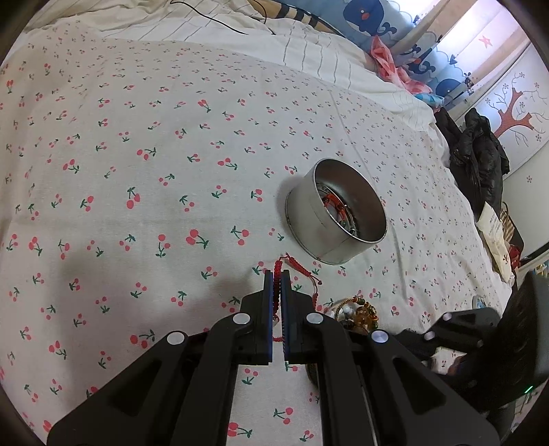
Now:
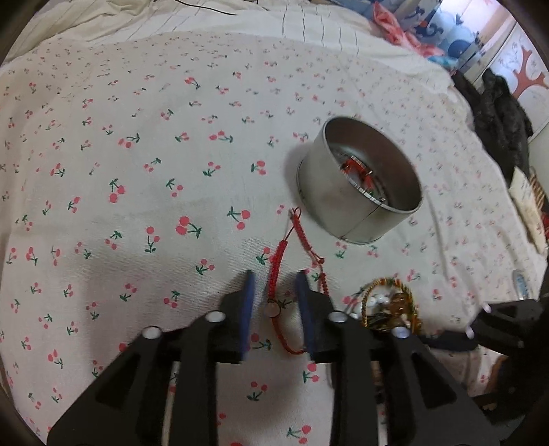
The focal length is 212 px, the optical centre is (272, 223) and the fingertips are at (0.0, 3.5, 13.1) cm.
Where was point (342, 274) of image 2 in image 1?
[316, 287]
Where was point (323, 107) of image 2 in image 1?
[312, 142]
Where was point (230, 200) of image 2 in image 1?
[234, 220]
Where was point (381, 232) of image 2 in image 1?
[350, 256]
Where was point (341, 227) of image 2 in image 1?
[318, 250]
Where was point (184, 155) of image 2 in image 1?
[195, 175]
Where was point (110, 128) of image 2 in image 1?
[127, 135]
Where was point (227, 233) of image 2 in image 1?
[230, 247]
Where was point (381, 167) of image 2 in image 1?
[355, 202]
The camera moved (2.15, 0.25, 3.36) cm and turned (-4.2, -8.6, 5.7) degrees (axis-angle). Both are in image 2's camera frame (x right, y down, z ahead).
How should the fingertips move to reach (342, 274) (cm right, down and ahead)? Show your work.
Same point in image 1: (316, 287)
Lens distortion: small
Without the rotation = (316, 287) rotated by (4.2, 8.6, -5.7) degrees = (355, 267)
Parallax in x = 355 - 342 = 13 px
Pixels from centre = 355 - 272 = 83 px
Depth = (focal length * move right - pixels from centre * move ahead) / parallax = (212 * 2.15 - 83 * 3.36) / 13 = (455.8 - 278.88) / 13 = 176.92 / 13 = 13.6 cm
Right of the camera: about 4.7 cm
Down from the camera: about 3.5 cm
Offset = (right, down, depth) - fingertips = (4.7, 3.5, 13.6) - (0.0, 3.5, 13.1) = (4.7, 0.0, 0.5) cm
Between the fingers? maybe
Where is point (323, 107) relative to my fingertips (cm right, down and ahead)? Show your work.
Same point in image 1: (312, 142)
Lens distortion: too large to triangulate
Depth: about 22.8 cm
Right of the camera: about 6.3 cm
Down from the camera: about -14.3 cm
Offset = (right, down, depth) - fingertips = (6.3, -14.3, 22.8) - (0.0, 3.5, 13.1) = (6.3, -17.8, 9.7) cm
Between the fingers? no
